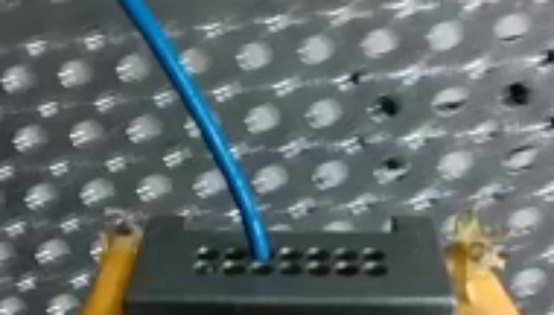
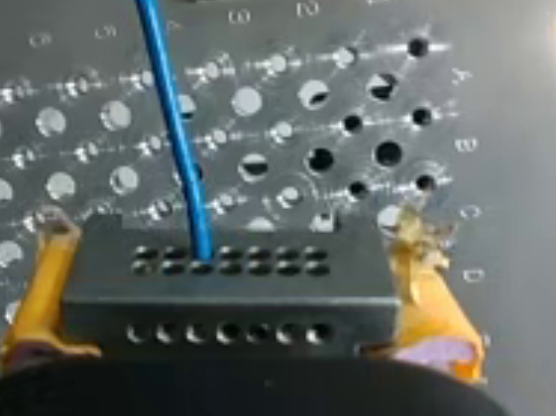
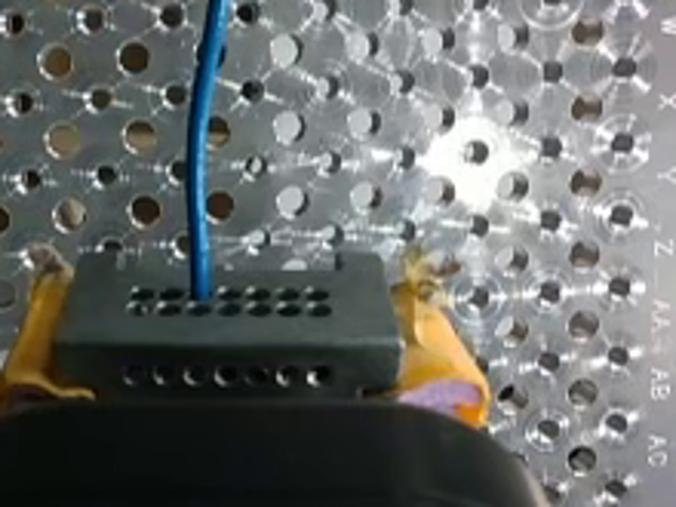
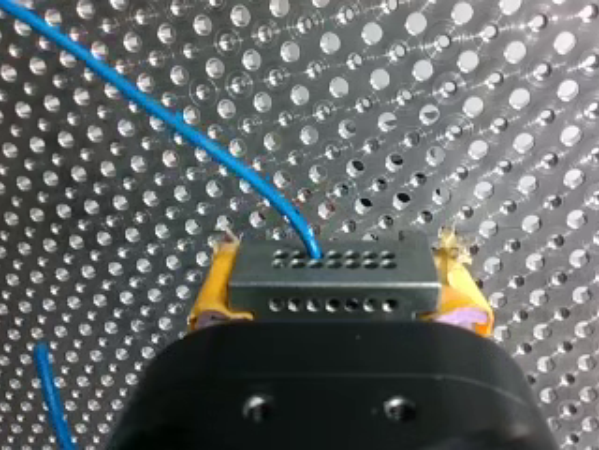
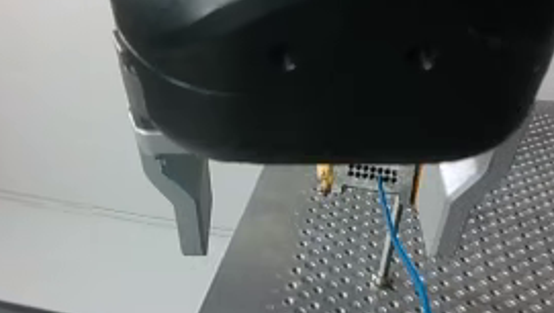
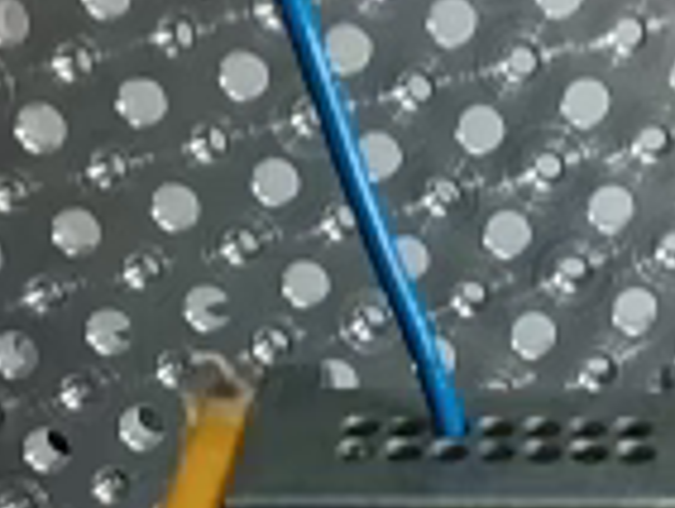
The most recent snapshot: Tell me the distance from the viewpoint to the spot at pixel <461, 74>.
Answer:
about 0.278 m
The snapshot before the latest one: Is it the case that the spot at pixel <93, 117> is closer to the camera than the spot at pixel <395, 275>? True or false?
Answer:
false
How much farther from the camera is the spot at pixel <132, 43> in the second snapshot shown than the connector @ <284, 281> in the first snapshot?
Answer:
0.158 m
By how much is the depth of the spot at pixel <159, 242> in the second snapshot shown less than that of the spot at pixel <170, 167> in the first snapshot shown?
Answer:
0.177 m
